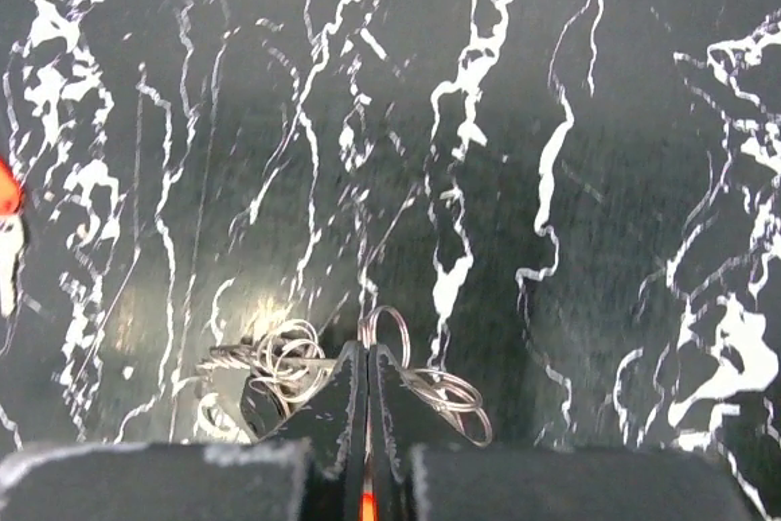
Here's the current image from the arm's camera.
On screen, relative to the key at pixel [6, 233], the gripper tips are lower.
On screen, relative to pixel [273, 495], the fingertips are higher.
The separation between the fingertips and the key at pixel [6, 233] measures 240 millimeters.
